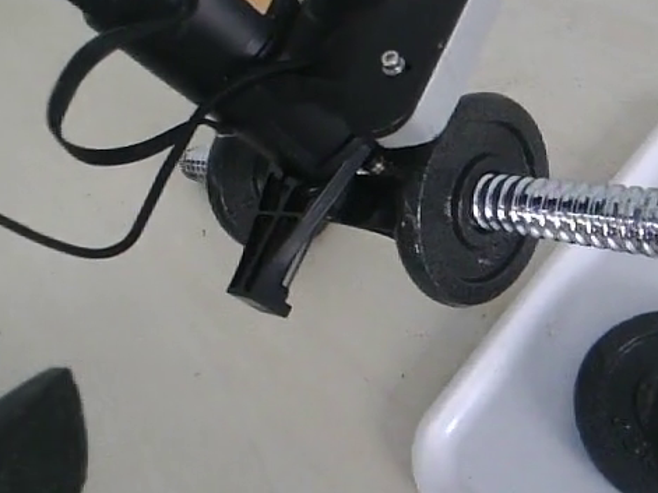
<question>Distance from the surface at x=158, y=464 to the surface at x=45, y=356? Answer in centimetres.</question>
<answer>About 12.0 centimetres</answer>
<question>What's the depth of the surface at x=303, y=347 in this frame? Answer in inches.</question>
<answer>About 15.7 inches</answer>
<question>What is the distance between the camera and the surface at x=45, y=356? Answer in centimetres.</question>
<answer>About 46.0 centimetres</answer>
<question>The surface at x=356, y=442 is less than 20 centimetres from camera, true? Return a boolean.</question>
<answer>False</answer>
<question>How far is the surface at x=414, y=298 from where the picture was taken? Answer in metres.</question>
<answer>About 0.388 metres</answer>
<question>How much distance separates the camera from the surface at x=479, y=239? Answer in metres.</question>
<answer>About 0.277 metres</answer>
